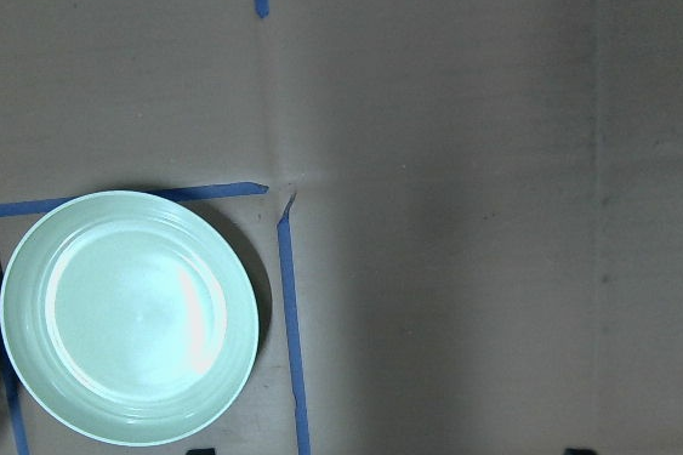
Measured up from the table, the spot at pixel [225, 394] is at 1.6 cm.
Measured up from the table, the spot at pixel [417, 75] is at 0.0 cm.
